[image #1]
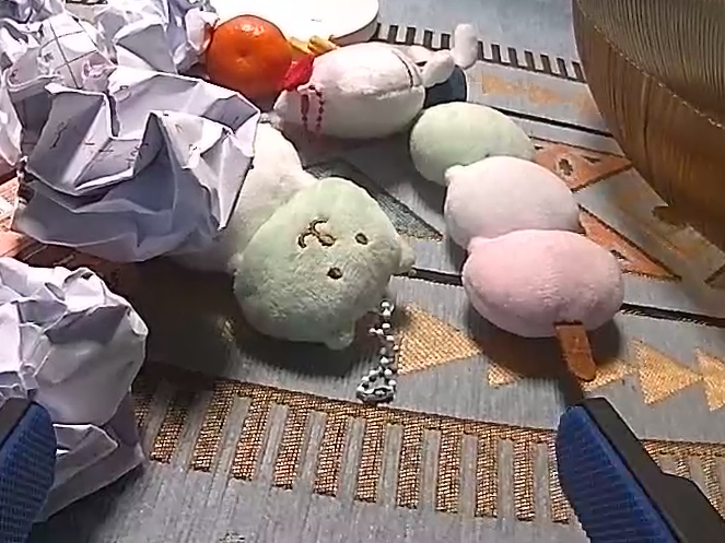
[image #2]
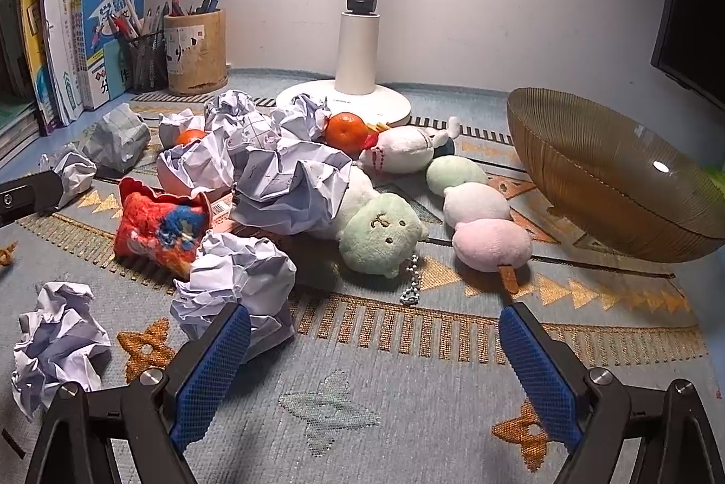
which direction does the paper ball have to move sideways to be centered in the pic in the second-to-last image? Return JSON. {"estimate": "right"}
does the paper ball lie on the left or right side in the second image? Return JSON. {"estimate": "left"}
